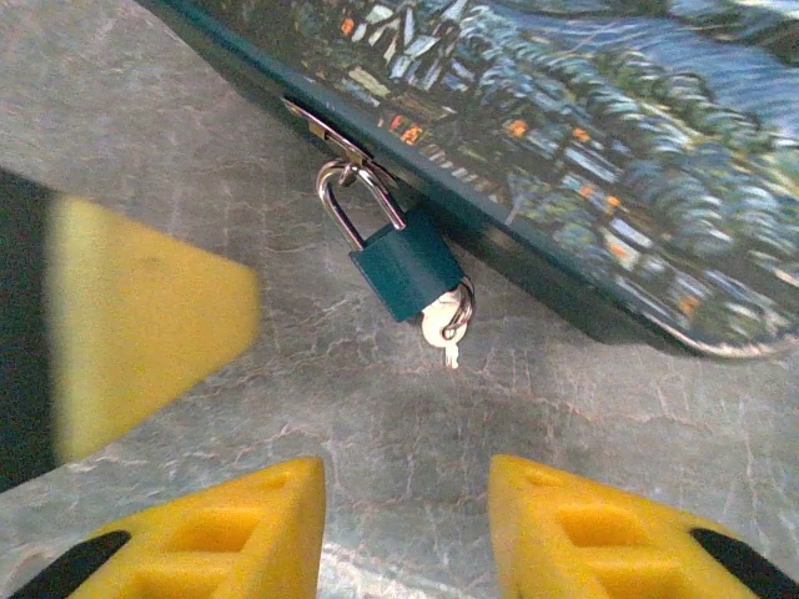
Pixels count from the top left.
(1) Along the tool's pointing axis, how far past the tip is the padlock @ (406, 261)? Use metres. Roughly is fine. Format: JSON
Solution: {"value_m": 0.05}
